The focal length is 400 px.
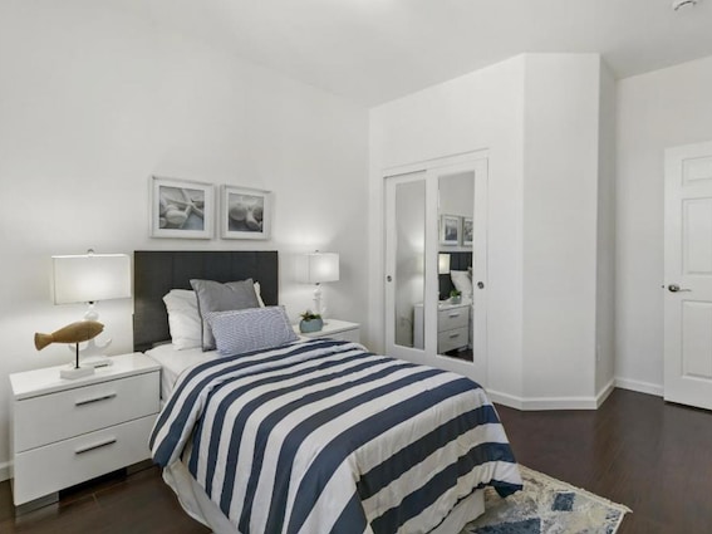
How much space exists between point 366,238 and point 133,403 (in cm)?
270

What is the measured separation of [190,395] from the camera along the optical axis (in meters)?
1.92

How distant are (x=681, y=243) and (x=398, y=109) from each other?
281 cm

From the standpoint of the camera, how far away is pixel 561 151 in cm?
312

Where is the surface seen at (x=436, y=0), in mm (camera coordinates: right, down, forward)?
(516, -1697, 2529)

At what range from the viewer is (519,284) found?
10.5 ft

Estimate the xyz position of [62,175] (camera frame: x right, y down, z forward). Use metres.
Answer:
(-1.75, -0.55, 2.47)

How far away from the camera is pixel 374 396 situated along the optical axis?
5.43 feet

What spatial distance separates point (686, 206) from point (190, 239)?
3.94 m

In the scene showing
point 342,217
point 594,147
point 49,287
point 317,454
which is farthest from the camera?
point 342,217

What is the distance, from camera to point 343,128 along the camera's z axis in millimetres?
4123

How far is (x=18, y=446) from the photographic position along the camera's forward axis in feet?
6.41

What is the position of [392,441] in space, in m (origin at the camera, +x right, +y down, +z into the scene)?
(0.13, 0.62, 1.43)

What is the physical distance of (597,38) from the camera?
9.47 feet

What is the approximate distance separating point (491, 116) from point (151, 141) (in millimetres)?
2663

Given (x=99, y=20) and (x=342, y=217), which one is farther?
(x=342, y=217)

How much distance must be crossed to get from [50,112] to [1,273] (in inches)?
38.1

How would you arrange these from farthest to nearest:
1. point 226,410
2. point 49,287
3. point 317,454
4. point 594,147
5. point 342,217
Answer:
point 342,217 → point 594,147 → point 49,287 → point 226,410 → point 317,454

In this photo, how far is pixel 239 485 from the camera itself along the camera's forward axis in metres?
1.54

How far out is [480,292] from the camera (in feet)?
11.4

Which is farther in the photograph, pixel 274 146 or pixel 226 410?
pixel 274 146

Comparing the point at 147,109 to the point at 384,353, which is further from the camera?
the point at 384,353

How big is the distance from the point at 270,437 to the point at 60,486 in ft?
4.58
